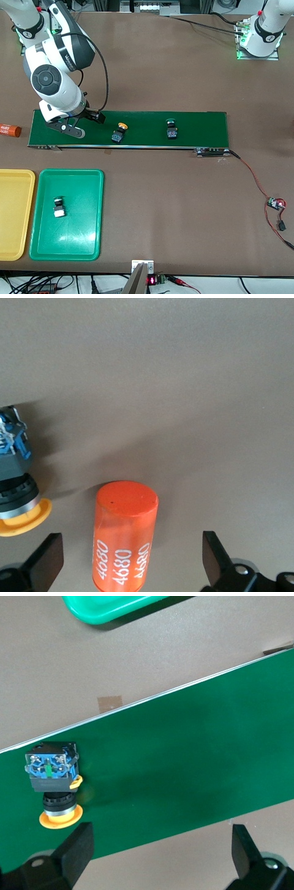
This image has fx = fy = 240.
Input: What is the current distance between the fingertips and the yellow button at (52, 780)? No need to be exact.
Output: The gap is 121 millimetres.
